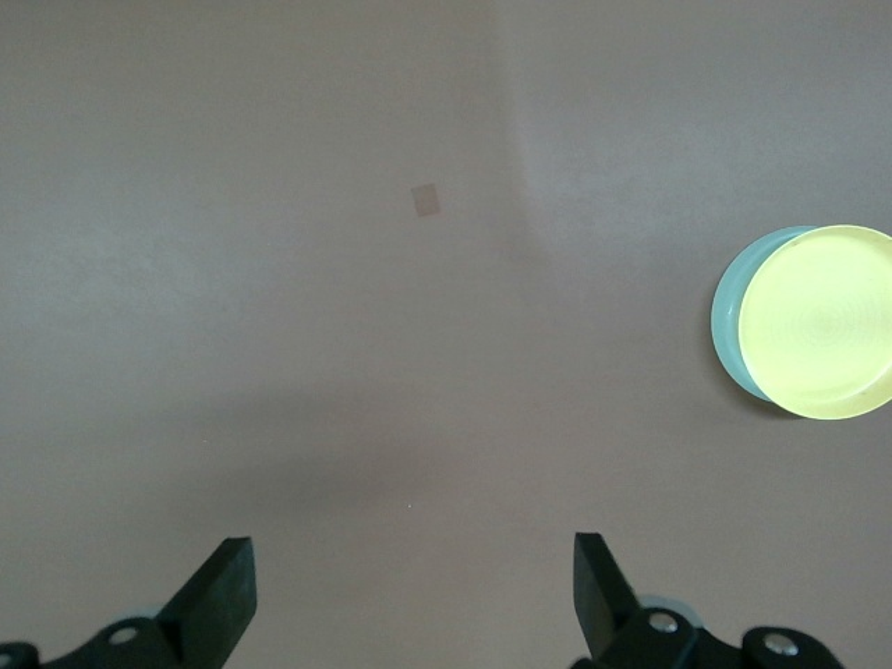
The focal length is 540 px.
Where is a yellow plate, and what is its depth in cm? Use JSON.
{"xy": [816, 307], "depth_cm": 53.1}
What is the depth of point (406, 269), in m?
0.547
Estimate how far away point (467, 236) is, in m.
0.542
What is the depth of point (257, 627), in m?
0.591
